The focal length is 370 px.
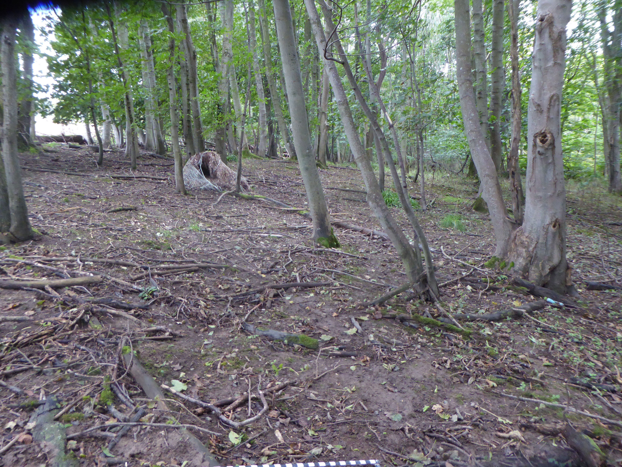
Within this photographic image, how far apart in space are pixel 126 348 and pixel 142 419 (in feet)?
2.67

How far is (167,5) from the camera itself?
5742 millimetres

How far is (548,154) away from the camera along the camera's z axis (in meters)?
4.60

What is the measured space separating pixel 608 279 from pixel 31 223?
27.9 feet

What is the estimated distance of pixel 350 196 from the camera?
1109 centimetres

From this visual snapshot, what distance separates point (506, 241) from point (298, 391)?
3924mm

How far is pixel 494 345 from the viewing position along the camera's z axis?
387 centimetres

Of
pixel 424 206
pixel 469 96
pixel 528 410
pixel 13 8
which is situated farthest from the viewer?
pixel 424 206

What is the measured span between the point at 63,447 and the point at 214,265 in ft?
10.2

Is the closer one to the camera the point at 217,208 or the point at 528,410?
the point at 528,410

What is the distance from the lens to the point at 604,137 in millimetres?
13609

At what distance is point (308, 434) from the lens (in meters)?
2.60

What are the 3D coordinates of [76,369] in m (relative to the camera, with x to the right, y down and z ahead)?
(-1.71, 0.99, 2.72)

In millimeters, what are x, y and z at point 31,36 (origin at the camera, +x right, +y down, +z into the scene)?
(-3564, -2505, 4766)

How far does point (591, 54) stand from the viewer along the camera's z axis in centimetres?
1195

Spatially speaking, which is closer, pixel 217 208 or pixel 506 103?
pixel 217 208

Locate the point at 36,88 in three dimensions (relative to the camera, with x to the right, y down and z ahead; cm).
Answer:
(-576, -303, 784)

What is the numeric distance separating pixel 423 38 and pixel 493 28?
2.21 m

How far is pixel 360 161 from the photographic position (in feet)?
15.0

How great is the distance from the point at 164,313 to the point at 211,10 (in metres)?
13.8

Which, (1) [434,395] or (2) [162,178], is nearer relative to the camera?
(1) [434,395]

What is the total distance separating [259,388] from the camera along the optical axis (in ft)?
9.86

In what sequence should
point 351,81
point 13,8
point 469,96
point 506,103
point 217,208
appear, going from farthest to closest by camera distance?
point 506,103
point 217,208
point 469,96
point 351,81
point 13,8
